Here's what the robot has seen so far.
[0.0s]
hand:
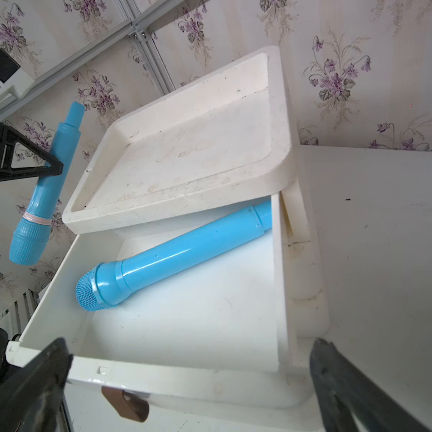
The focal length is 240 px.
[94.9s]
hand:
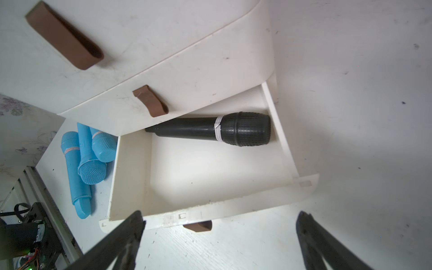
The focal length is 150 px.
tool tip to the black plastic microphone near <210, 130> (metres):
0.136
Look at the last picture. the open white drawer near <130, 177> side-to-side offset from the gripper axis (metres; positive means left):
0.142
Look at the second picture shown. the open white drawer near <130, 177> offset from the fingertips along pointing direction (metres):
0.125
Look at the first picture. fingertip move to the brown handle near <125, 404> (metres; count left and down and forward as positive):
(0.042, 0.096, 0.032)
